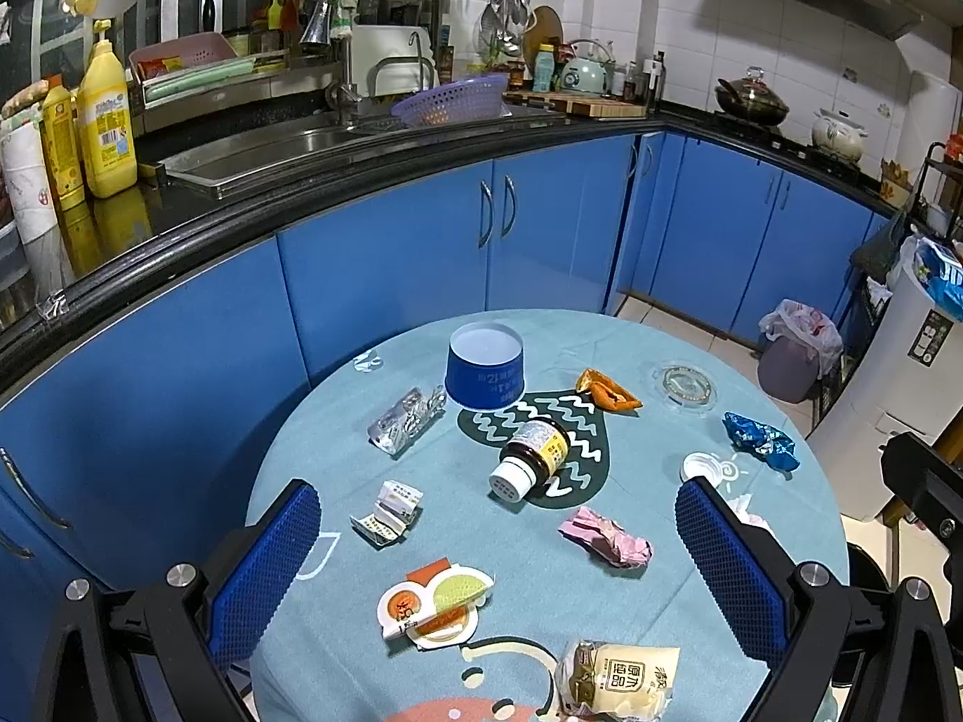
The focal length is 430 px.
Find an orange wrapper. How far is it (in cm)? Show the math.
Location: (613, 398)
Opposite edges: (580, 375), (628, 410)
Span in the image = √((628 − 580)² + (410 − 375)²) = 59 px
Actual span ≈ 6.1 cm
Distance = focal length × actual span ÷ span in the image = 430 × 6.1 ÷ 59 = 44.5 cm
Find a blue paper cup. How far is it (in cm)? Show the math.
Location: (484, 376)
Opposite edges: (484, 321), (484, 410)
Span in the image = 410 − 321 = 89 px
Actual span ≈ 8.9 cm
Distance = focal length × actual span ÷ span in the image = 430 × 8.9 ÷ 89 = 43.0 cm
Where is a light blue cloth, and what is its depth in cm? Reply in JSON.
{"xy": [328, 680], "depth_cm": 20.9}
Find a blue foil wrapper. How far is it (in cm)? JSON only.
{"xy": [761, 440], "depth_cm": 36.8}
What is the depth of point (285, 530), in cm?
8.7
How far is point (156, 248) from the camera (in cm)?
27.7
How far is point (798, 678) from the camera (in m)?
0.040
